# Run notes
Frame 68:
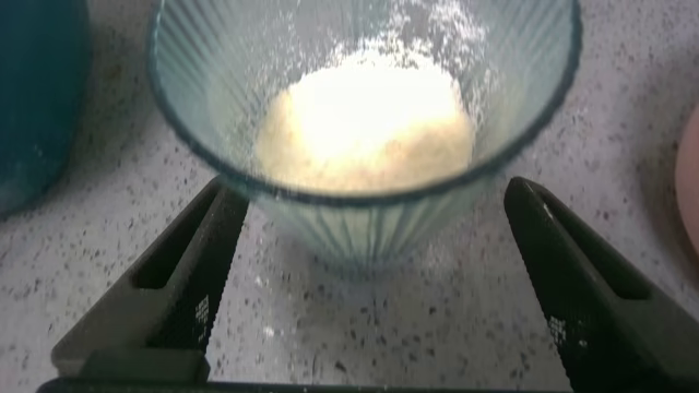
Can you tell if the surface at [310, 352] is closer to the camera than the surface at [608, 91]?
Yes

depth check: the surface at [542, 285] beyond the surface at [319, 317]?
No

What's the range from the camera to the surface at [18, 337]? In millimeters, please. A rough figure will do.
156 mm

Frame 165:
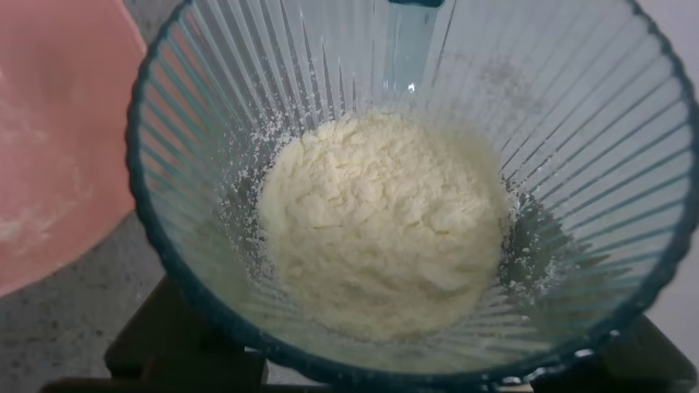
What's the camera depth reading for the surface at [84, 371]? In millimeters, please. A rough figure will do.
184 mm

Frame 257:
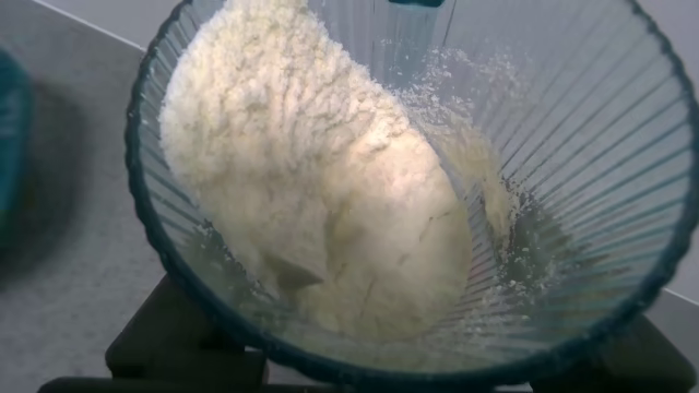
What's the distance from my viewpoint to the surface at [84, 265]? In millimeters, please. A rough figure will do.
273 mm

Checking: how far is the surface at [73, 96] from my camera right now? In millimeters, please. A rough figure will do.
338 mm

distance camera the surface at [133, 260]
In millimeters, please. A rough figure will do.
289 mm

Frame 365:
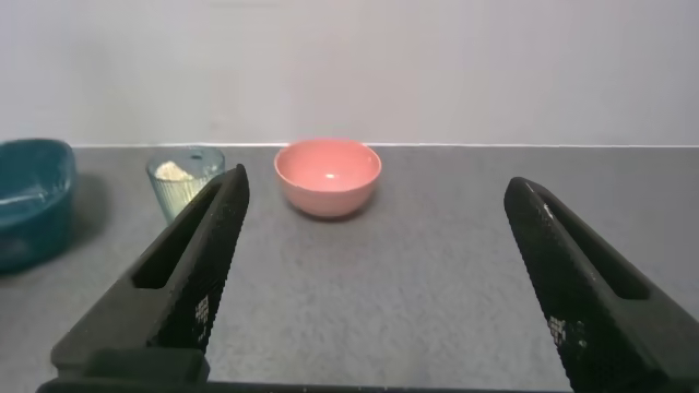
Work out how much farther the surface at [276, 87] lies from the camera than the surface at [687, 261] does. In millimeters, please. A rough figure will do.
159 mm

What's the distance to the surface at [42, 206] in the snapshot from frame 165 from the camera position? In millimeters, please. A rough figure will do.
150 mm

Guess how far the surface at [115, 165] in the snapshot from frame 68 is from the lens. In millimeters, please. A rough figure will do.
185 mm

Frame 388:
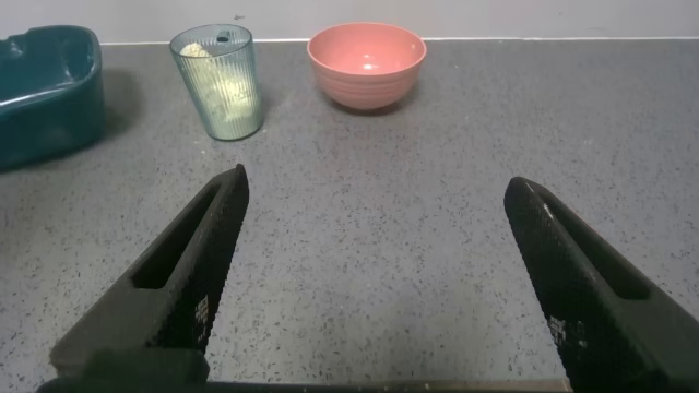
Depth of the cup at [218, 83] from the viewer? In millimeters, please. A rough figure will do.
367 mm

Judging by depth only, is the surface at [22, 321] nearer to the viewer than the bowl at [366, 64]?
Yes

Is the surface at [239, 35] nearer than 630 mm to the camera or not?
Yes

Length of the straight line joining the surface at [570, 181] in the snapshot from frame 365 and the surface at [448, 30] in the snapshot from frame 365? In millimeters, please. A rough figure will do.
343 mm

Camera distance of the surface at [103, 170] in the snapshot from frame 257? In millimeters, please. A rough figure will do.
315 mm

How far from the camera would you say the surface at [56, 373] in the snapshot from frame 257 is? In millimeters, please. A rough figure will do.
236 mm

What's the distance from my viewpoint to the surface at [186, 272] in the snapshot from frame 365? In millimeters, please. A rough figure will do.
79 mm

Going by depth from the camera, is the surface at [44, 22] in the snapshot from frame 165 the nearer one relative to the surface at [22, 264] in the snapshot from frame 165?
No

